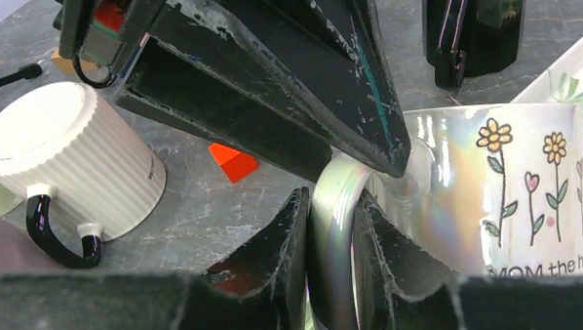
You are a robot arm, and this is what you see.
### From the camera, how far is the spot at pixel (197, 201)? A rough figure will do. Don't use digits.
thirty-four centimetres

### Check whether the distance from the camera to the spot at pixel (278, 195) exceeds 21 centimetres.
yes

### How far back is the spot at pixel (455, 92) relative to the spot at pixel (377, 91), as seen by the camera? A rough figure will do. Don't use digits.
twenty-one centimetres

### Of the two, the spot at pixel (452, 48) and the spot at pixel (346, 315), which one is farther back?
the spot at pixel (452, 48)

